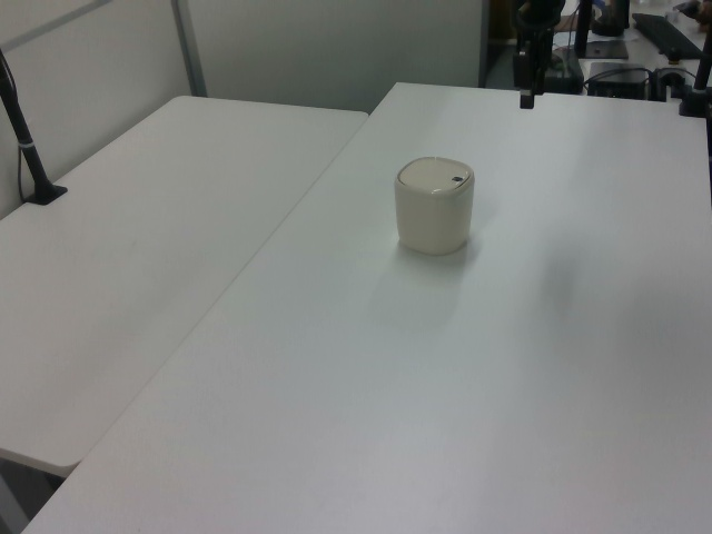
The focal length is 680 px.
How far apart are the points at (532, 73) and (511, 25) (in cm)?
8.1
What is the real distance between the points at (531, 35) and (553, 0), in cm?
5.5
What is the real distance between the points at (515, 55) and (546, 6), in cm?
7.9
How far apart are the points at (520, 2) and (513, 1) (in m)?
0.014
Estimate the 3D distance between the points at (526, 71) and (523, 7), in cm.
9.2
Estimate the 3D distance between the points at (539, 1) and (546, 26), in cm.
3.8
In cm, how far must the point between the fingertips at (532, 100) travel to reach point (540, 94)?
2.8
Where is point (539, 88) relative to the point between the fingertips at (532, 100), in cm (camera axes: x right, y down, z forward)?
1.4, -2.3, 1.1
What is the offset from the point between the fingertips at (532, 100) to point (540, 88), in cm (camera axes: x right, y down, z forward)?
1.6, -2.3, 1.0
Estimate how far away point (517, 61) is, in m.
1.019
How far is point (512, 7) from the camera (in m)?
1.015
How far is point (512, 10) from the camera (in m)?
1.017
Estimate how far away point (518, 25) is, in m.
1.017
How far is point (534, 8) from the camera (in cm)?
99.1
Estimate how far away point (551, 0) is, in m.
0.988
